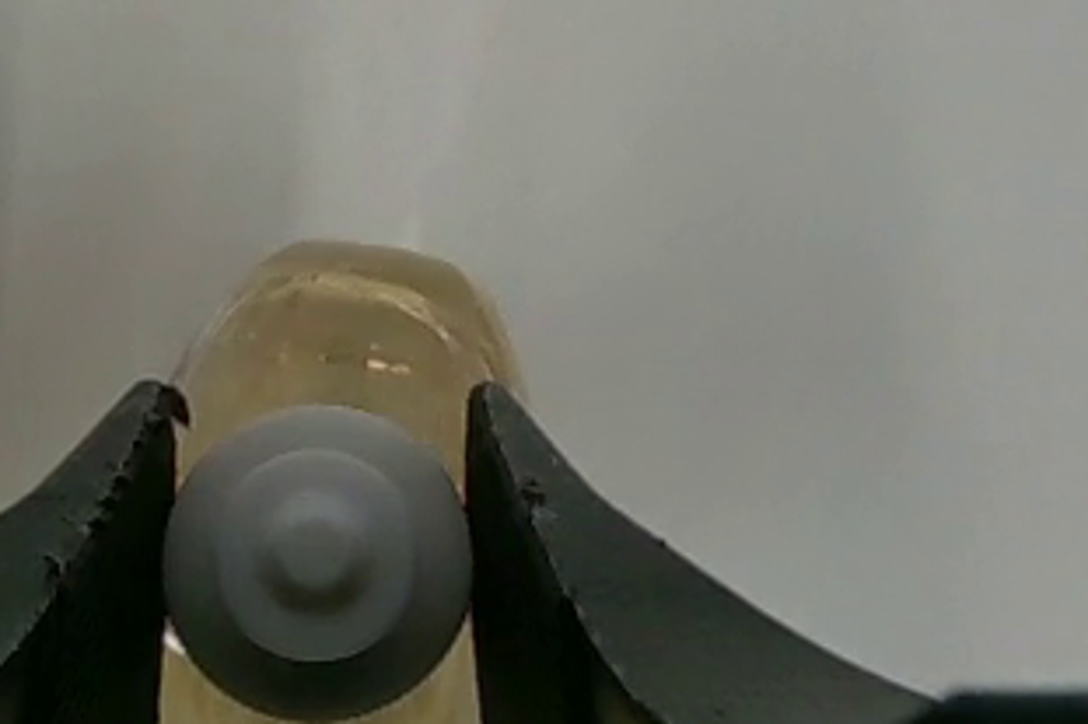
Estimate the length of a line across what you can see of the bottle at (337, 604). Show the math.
Real span ≈ 2.6 cm
Edge pixels: (168, 590), (464, 616)
Apparent span = √((464 − 168)² + (616 − 590)²) = 297 px
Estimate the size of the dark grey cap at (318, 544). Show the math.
Real span ≈ 2.6 cm
Edge pixels: (318, 407), (318, 718)
Apparent span = 718 − 407 = 311 px
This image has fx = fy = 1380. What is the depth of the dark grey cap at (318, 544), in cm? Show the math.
Distance from the camera = focal length × real span ÷ apparent span = 1380 × 2.6 ÷ 311 = 11.5 cm
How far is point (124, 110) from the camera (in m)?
0.341
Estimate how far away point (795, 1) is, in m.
0.346
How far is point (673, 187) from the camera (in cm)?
33.5
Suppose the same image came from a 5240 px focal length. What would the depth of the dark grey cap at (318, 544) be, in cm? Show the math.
Distance from the camera = focal length × real span ÷ apparent span = 5240 × 2.6 ÷ 311 = 43.8 cm
